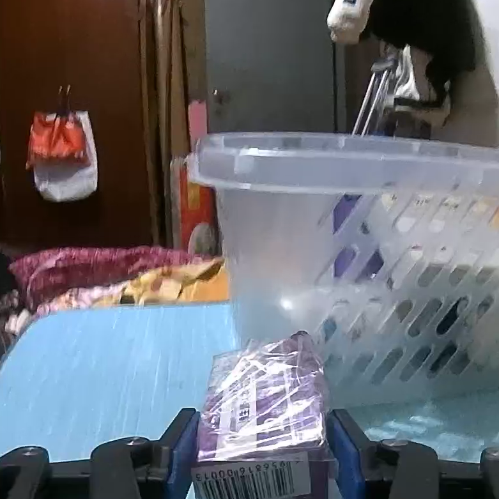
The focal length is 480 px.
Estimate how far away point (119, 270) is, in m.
1.174
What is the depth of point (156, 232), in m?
2.419
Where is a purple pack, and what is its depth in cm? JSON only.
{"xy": [264, 454], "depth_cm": 12.3}
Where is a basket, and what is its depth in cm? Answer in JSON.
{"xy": [434, 269], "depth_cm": 21.1}
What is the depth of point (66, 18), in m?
1.891
